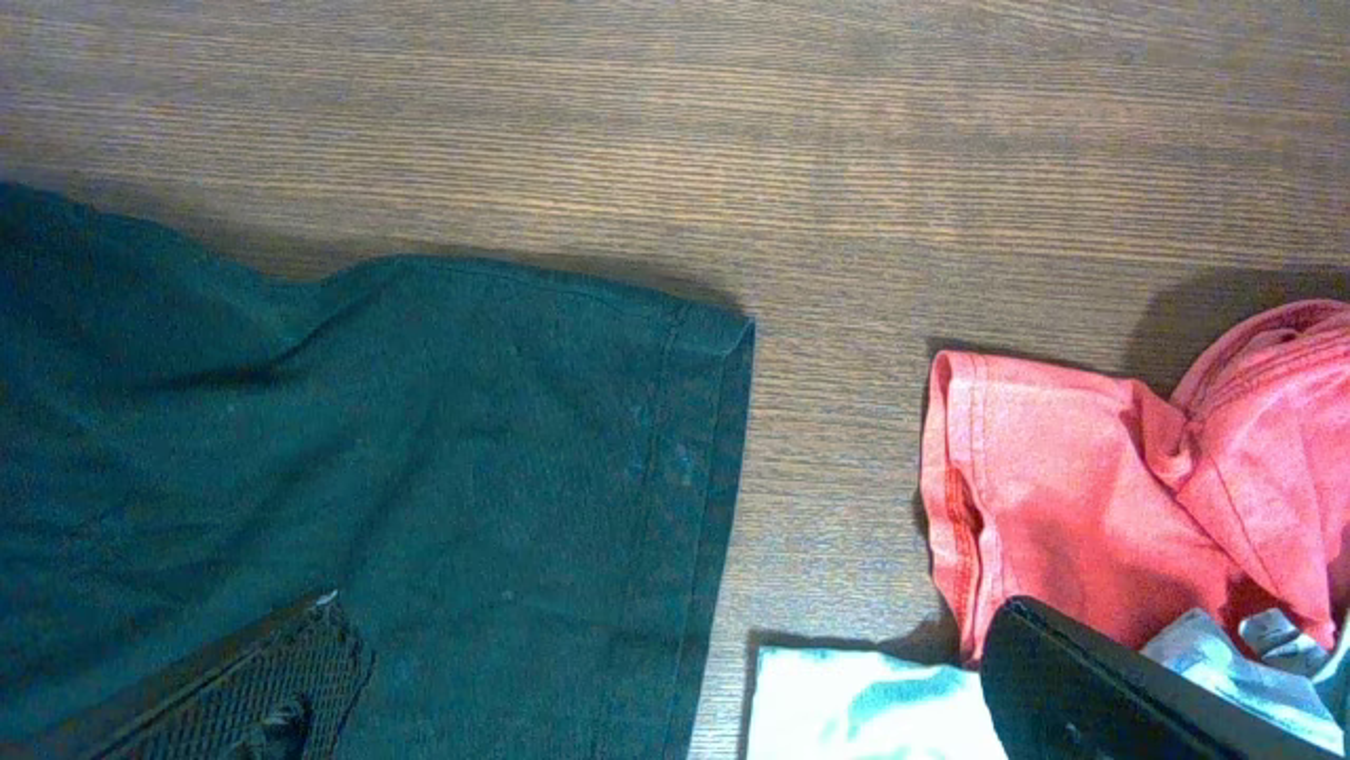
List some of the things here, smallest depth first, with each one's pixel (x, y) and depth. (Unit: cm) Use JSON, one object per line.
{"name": "light blue cloth", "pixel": [808, 704], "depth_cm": 24.7}
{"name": "dark green cloth", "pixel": [517, 484], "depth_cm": 24.9}
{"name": "red cloth", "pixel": [1121, 507], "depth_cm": 25.8}

